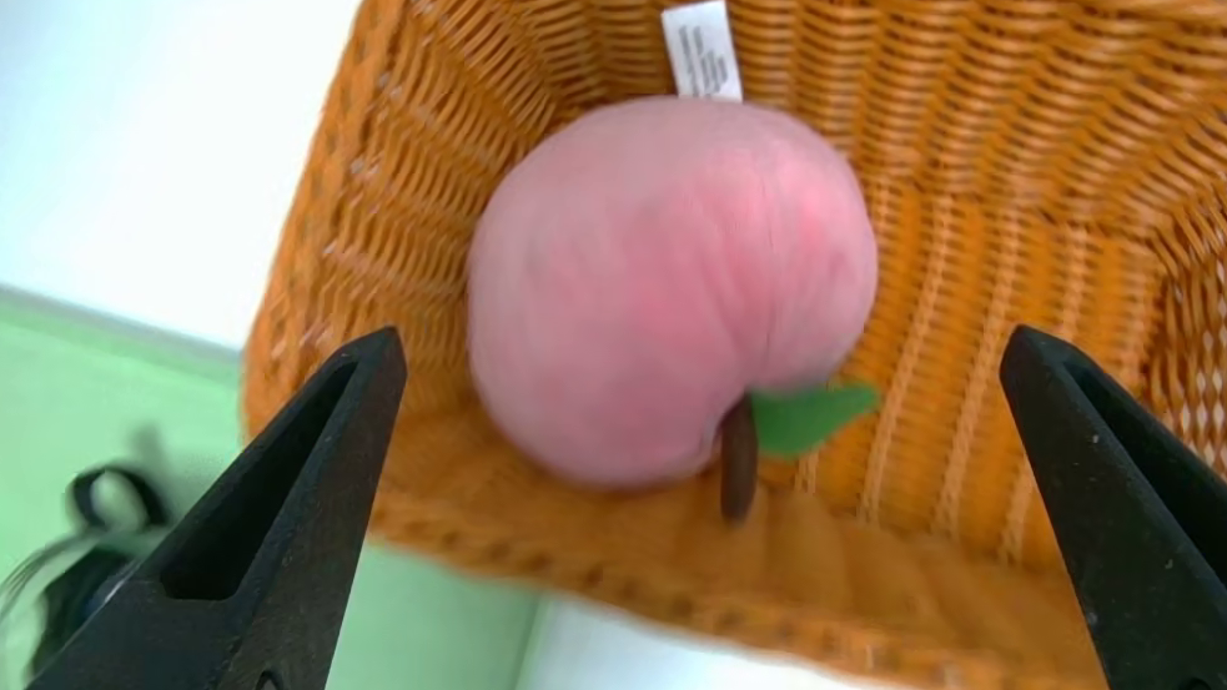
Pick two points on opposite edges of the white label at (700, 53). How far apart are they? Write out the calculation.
Real size ≈ 2.0 cm
Opposite edges: (670, 59), (733, 48)
Size in the image = √((733 - 670)² + (59 - 48)²) = 64 px
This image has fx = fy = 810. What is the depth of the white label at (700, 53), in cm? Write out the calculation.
Depth = focal length · real size / size in the image = 810 · 2.0 / 64 = 25.3 cm
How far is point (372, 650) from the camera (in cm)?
29.3
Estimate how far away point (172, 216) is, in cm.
32.6
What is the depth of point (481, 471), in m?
0.239
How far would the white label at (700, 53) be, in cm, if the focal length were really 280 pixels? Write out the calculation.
Depth = focal length · real size / size in the image = 280 · 2.0 / 64 = 8.8 cm
